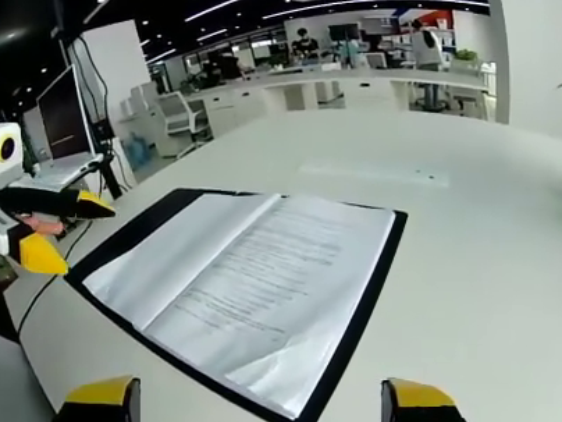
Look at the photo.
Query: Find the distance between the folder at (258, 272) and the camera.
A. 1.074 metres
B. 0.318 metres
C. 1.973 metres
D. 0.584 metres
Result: B.
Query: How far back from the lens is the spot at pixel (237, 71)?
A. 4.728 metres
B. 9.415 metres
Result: A.
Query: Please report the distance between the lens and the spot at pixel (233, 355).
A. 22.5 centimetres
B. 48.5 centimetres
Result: A.
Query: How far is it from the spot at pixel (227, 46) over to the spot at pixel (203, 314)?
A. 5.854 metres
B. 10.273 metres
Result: A.
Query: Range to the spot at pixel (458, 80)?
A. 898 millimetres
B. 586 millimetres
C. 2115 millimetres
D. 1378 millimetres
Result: C.
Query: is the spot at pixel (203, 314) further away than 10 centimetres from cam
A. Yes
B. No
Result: A.
